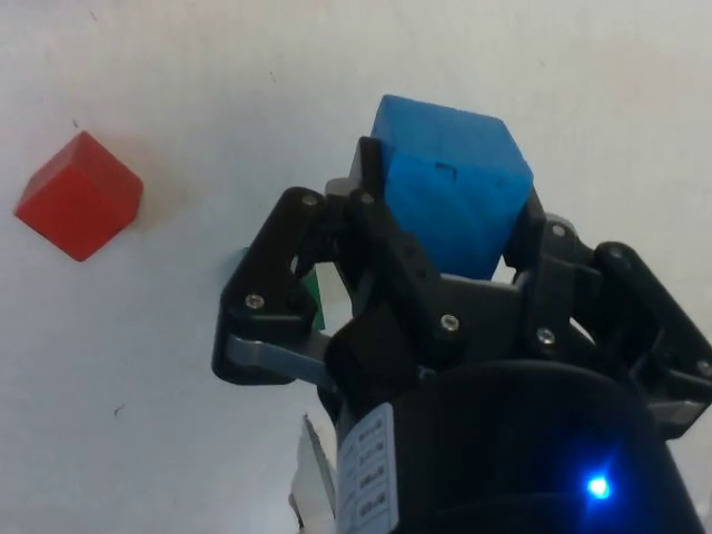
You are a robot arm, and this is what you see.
### is the red cube thinner than 8 cm across
Return JSON.
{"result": true}

### What's the camera's distance to the red cube? [centimetres] Return JSON.
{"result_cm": 39.6}

